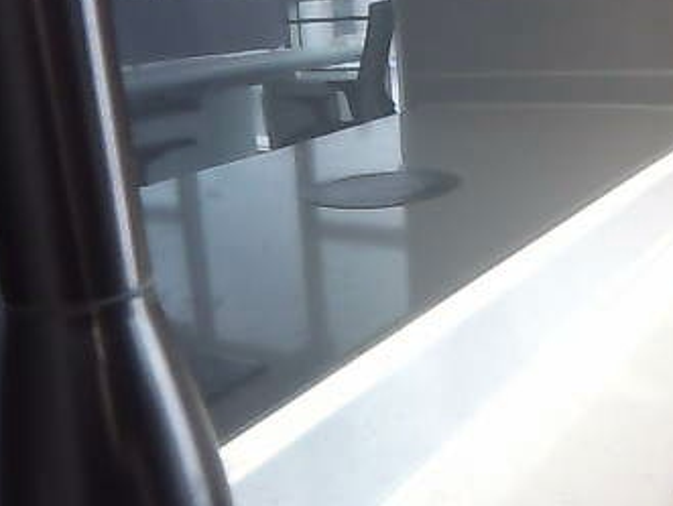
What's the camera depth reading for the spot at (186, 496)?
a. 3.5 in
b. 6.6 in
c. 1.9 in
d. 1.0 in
b.
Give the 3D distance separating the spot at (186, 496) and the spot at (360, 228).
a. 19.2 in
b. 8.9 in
b.
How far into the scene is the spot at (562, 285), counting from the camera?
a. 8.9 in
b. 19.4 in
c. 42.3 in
b.
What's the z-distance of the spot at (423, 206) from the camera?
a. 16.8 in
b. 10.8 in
a.
